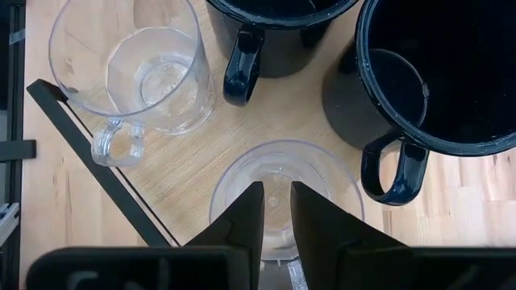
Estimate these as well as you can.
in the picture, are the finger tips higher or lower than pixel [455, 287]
Higher

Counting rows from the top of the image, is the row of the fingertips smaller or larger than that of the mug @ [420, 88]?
Larger

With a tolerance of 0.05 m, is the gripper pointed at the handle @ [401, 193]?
No

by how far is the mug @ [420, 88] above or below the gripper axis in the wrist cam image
Up: 0.026 m

